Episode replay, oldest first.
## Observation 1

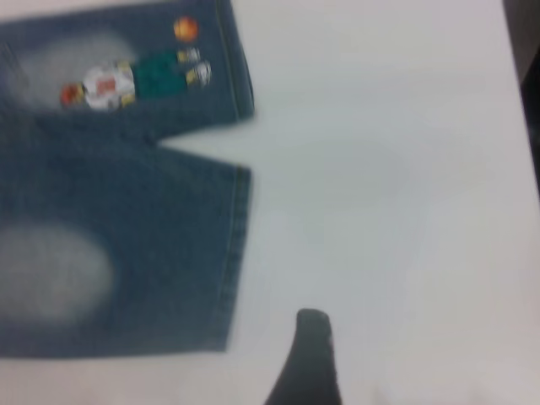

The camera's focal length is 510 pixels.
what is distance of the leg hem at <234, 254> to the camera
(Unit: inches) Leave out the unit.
19.0
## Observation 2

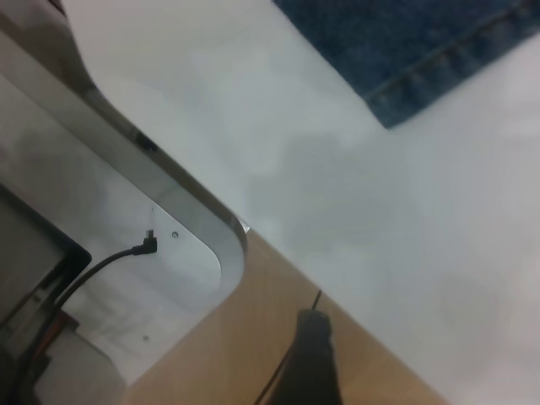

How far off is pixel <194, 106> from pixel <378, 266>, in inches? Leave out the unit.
4.6
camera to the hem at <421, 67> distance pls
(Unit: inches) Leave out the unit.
8.6
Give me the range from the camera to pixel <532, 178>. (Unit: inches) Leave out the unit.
9.0
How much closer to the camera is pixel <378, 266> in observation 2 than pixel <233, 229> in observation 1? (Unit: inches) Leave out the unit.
9.4
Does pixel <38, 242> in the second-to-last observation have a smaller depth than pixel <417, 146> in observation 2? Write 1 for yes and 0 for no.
0
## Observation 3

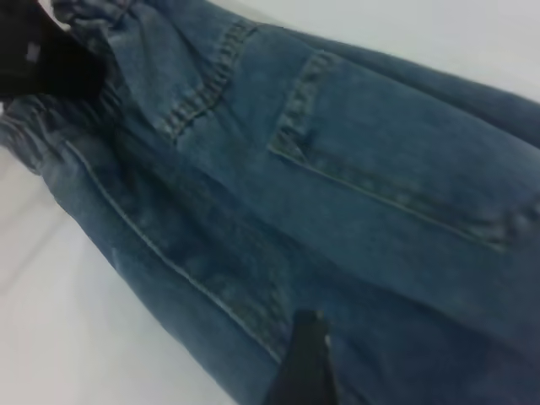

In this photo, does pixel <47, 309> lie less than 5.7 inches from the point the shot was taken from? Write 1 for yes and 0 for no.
0
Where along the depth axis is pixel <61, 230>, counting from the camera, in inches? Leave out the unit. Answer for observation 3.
12.5
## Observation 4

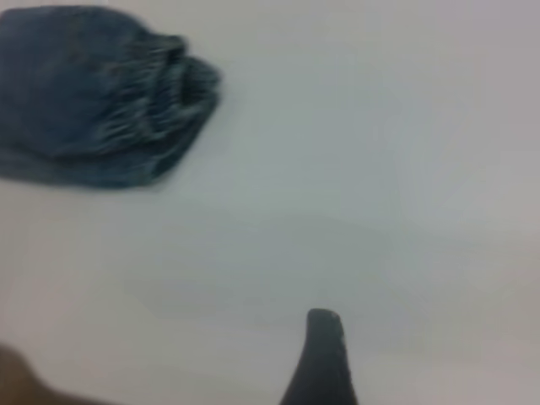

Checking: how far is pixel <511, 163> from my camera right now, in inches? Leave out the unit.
19.9
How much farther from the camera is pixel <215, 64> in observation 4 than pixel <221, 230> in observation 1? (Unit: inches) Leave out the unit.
3.2
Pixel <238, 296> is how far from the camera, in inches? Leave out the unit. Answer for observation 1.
18.4
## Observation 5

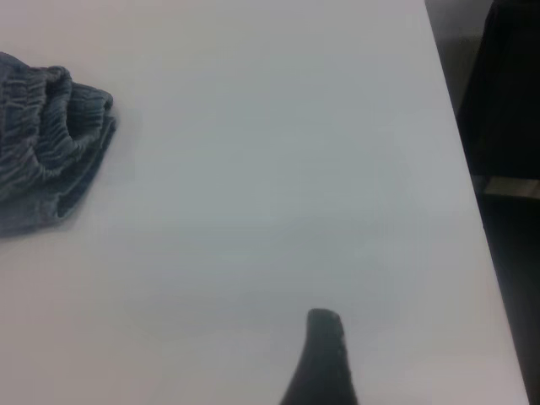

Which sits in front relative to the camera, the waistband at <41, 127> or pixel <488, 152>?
waistband at <41, 127>
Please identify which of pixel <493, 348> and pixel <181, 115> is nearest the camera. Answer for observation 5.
pixel <493, 348>
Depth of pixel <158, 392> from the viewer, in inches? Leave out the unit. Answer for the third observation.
10.8
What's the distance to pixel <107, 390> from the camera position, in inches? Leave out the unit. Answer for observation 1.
17.7
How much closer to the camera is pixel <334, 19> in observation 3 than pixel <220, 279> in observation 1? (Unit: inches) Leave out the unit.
6.2
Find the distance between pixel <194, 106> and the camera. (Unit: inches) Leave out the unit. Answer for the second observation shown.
9.0
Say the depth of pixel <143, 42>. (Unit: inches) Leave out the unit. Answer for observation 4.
19.1
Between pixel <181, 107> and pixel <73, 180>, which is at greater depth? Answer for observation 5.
pixel <181, 107>
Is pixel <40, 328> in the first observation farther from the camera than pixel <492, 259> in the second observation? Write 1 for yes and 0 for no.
1
